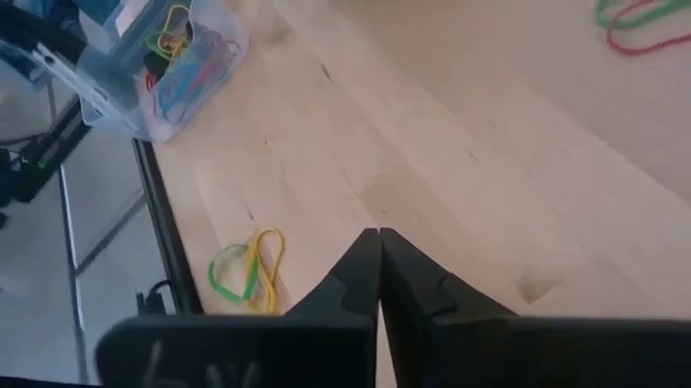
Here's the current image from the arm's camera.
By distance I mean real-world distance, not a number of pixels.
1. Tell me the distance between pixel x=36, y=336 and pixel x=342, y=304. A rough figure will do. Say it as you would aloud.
One hundred seven inches
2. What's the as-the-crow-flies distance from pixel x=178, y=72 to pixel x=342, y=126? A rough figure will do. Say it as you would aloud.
Eight inches
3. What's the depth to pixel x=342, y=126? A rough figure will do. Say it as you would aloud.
Twelve inches
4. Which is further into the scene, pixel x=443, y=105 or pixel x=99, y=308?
Pixel x=99, y=308
